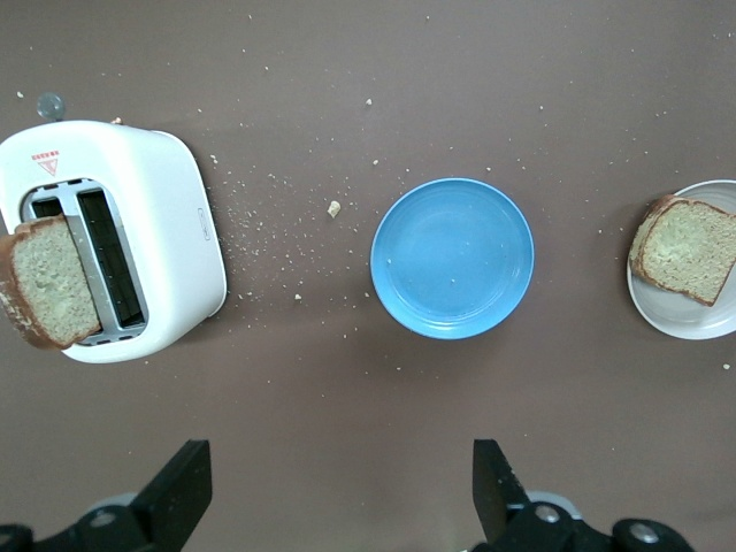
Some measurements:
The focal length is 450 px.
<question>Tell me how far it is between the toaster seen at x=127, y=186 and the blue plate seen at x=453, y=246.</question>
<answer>From the toaster seen at x=127, y=186 to the blue plate seen at x=453, y=246 it is 35.9 centimetres.</answer>
